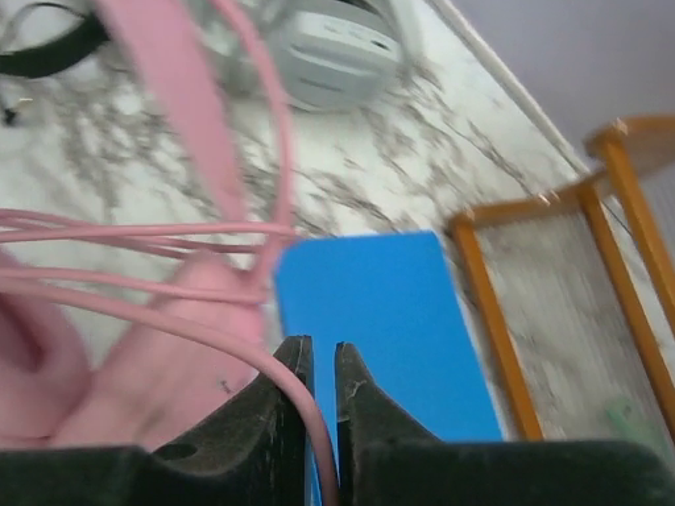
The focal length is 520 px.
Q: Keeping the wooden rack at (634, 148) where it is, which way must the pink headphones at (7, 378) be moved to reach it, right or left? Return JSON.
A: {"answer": "right"}
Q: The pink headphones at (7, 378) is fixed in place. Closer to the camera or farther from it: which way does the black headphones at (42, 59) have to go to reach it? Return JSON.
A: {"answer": "closer"}
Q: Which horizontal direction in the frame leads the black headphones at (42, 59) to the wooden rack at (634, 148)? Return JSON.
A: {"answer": "right"}
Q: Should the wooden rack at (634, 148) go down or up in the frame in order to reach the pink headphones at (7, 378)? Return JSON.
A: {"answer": "down"}
